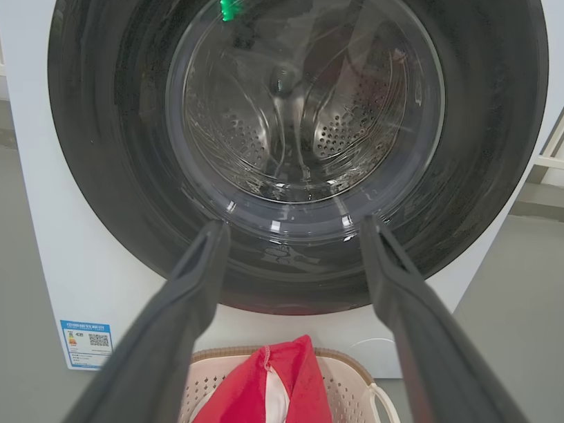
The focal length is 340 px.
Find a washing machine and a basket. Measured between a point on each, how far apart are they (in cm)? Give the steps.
Washing machine: pixel (281, 80), depth ≈ 35.6 cm
Basket: pixel (352, 389), depth ≈ 45.8 cm
Difference in the image plane ≈ 40.3 cm
Depth difference = 45.8 - 35.6 = 10.2 cm
Straight-line distance = √(difference in the image plane² + depth difference²) = √(40.3² + 10.2²) = 41.6 cm
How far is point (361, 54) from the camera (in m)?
0.343
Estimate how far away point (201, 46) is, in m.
0.318
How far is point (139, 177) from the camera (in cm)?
33.6
